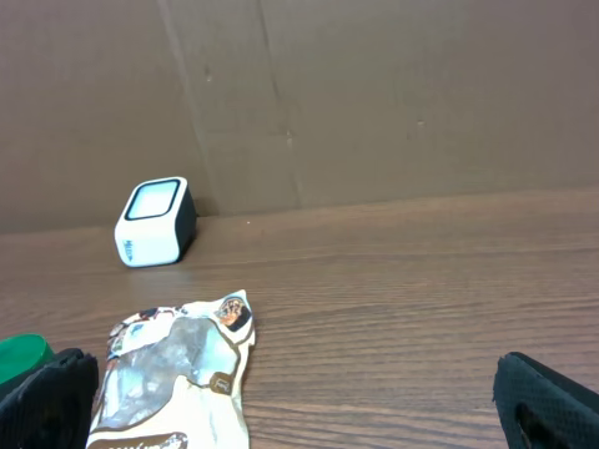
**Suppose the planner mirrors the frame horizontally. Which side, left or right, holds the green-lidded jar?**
right

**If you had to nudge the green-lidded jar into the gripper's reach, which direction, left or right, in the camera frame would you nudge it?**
right

